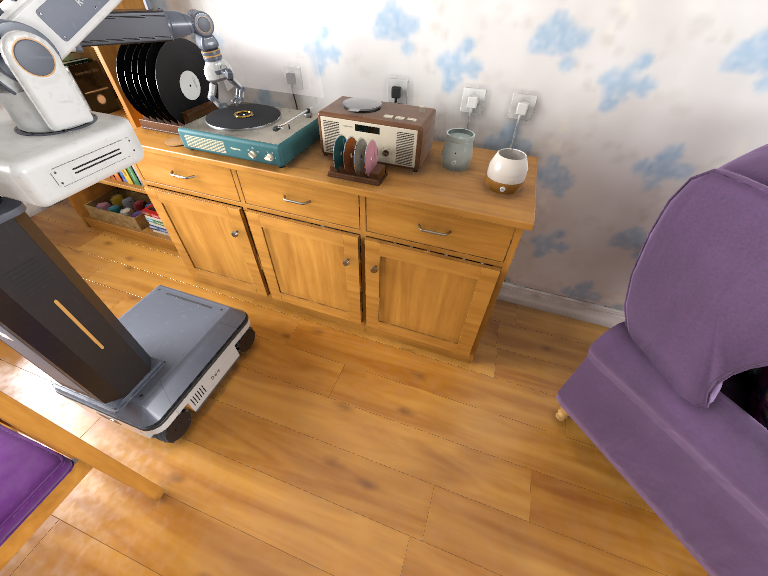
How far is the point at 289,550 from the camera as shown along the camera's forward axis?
3.430 ft

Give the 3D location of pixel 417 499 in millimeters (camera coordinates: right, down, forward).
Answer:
(117, 741, 1153)

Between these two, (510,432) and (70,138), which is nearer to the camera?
(70,138)

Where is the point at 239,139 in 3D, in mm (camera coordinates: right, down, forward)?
(-499, -513, 1136)

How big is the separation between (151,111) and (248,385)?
1174 millimetres

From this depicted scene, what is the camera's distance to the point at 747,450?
0.708m

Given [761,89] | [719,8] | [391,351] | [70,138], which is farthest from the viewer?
[391,351]

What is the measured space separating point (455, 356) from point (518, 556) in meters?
0.734

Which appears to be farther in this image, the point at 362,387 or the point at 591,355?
the point at 362,387

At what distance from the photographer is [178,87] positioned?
1257 mm

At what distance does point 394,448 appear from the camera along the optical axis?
1.270 m

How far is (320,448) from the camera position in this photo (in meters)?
1.263

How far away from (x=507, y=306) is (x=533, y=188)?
84.3cm

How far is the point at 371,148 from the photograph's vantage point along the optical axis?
3.482 feet

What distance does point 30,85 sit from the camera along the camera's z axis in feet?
2.014

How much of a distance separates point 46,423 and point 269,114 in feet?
3.806

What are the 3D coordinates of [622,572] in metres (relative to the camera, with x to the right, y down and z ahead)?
(0.745, 0.889, 1.028)

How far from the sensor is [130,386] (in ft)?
3.638

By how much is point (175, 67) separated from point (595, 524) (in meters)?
2.207

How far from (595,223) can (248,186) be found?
143.3 cm

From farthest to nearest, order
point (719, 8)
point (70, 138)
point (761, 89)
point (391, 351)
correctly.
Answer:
point (391, 351), point (761, 89), point (719, 8), point (70, 138)

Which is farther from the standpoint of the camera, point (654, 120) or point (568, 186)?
point (568, 186)

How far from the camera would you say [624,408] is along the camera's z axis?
96.5 cm
